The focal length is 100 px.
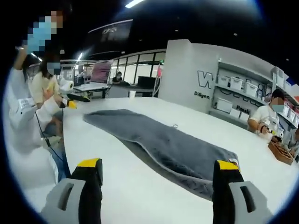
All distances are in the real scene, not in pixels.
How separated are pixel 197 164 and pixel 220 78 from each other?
7.397 feet

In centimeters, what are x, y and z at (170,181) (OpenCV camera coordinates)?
(4.0, 16.1, 20.2)

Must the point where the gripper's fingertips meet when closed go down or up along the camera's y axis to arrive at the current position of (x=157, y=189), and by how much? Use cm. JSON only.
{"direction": "down", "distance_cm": 10.9}

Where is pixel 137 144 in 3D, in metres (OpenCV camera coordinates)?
(-0.059, 0.097, 0.331)

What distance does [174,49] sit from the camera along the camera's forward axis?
8.485 feet

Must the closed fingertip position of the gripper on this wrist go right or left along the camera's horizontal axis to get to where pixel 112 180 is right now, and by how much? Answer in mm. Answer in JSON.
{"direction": "left", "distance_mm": 108}

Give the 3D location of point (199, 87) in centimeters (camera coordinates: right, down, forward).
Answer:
(127.9, -81.5, 251.4)

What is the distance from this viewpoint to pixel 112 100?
2.932 ft

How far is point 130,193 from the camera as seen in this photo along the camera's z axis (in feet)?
0.505

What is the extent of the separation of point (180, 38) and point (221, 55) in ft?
4.630

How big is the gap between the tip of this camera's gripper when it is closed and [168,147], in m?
0.208

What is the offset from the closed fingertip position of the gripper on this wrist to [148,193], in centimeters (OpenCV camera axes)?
(-2.5, 11.0, 3.5)

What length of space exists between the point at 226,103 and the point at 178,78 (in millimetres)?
1591

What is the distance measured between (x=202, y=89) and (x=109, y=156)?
2806mm

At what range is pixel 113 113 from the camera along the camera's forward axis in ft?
1.753

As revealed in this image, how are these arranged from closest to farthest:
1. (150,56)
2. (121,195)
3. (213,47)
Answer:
1. (121,195)
2. (213,47)
3. (150,56)

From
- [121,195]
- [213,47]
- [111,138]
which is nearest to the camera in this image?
[121,195]

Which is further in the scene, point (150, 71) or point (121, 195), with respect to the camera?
point (150, 71)

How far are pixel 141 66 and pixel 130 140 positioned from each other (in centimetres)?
478.9

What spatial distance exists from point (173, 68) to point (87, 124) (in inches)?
117.51

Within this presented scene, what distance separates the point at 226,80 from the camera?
5.481 feet

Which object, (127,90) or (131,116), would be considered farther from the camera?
(127,90)

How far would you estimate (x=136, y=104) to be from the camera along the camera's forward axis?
87.8 cm

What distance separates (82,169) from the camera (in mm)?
66

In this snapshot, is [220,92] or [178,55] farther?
[178,55]

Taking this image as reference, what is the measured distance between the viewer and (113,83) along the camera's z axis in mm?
3073

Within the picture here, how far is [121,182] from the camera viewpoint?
0.177m
